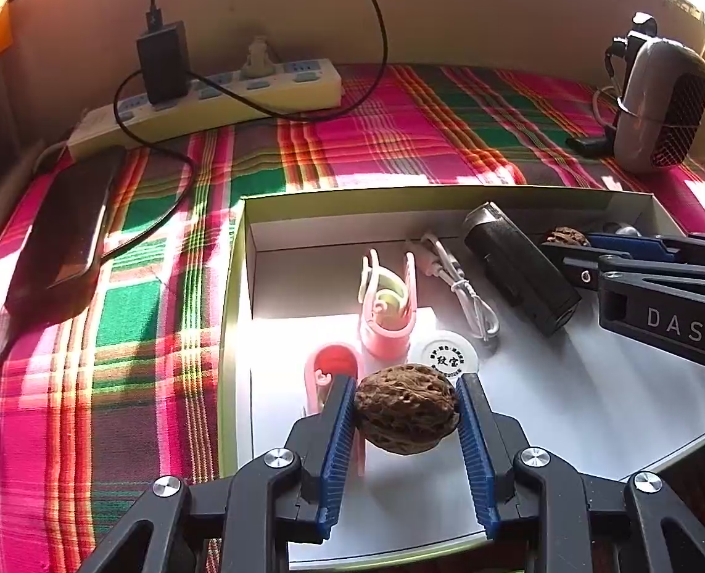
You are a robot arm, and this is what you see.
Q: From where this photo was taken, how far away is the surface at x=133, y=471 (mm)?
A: approximately 122 millimeters
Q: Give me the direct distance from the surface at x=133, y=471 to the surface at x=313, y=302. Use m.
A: approximately 0.110 meters
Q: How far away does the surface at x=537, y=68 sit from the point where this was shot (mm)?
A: approximately 417 millimeters
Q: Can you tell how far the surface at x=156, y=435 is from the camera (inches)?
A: approximately 5.2 inches
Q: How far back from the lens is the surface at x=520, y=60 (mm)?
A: approximately 407 millimeters
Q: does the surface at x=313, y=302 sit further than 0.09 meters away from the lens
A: yes
